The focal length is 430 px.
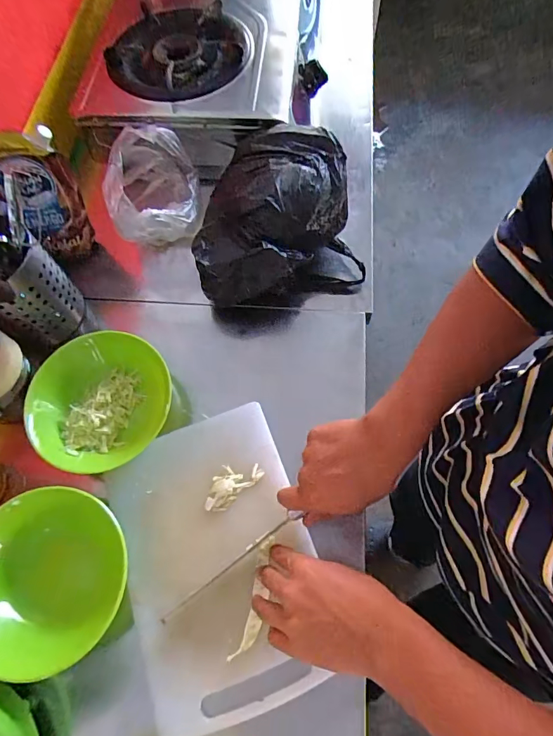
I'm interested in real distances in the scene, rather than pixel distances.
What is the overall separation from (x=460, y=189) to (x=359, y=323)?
50.99 inches

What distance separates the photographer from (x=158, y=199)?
0.650m

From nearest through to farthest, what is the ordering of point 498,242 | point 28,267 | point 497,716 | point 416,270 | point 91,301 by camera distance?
point 497,716, point 498,242, point 28,267, point 91,301, point 416,270

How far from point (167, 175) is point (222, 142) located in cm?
9.8

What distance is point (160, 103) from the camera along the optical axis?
24.25 inches

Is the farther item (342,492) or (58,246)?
(58,246)

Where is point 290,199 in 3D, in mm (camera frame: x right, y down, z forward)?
(17, -208, 527)

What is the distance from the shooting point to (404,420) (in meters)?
0.404

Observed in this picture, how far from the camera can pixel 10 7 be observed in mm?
1012

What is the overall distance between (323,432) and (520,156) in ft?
5.725

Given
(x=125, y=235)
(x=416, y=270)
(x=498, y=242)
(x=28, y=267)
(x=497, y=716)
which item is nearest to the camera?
(x=497, y=716)

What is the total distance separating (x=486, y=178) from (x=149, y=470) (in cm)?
166.3

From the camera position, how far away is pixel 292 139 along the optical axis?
1.876 ft

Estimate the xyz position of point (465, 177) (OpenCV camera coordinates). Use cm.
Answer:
(71.2, -72.2, 161.1)

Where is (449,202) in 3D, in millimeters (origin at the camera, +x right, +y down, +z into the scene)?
(641, -615, 1582)

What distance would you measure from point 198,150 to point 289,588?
1.987ft

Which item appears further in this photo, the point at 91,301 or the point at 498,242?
the point at 91,301

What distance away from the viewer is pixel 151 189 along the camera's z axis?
63.4cm

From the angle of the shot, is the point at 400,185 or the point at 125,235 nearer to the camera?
the point at 125,235

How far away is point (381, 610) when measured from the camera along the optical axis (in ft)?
1.129

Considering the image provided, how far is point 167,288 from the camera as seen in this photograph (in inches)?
27.03

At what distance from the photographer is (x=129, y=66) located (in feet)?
2.055

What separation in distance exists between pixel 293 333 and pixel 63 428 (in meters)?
0.321
